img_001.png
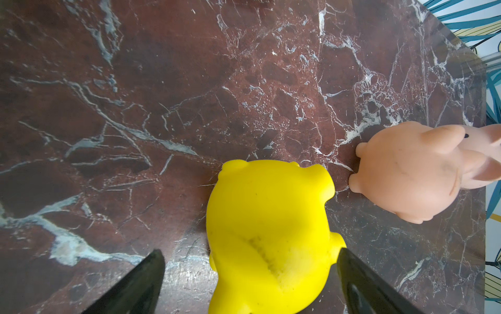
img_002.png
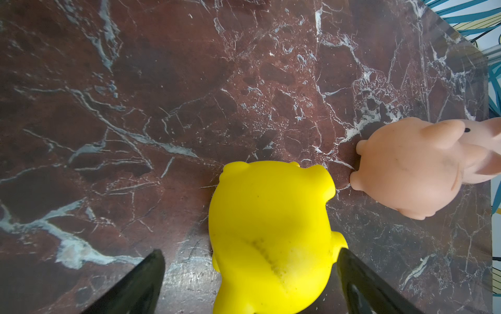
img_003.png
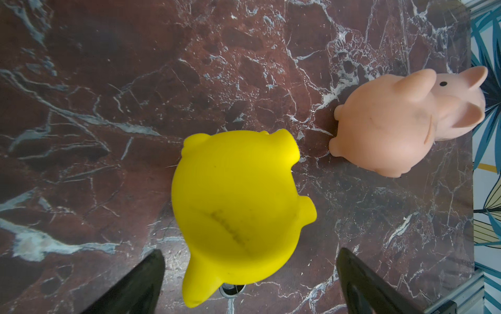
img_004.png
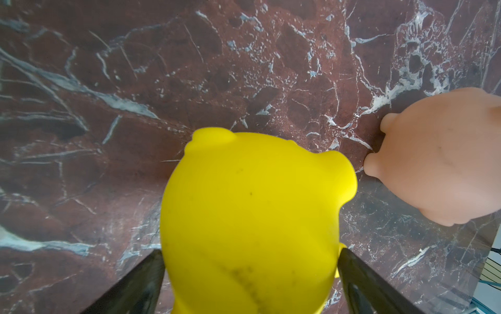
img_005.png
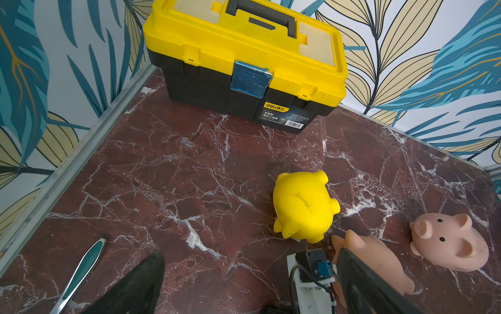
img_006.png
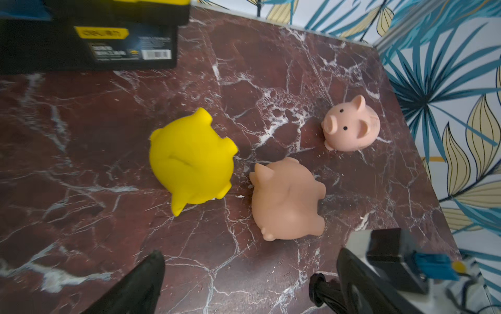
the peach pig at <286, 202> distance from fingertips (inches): 6.0
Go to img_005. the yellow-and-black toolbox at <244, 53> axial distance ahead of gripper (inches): 10.2
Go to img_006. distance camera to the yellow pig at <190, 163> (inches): 8.1
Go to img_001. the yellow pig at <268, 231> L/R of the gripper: right
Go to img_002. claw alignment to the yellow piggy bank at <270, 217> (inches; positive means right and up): (+0.6, +0.0)
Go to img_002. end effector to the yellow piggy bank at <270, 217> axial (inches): 1.0
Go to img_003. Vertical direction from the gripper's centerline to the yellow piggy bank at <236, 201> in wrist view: up
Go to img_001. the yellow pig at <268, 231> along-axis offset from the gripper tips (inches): 0.8
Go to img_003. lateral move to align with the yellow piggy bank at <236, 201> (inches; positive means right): -0.3
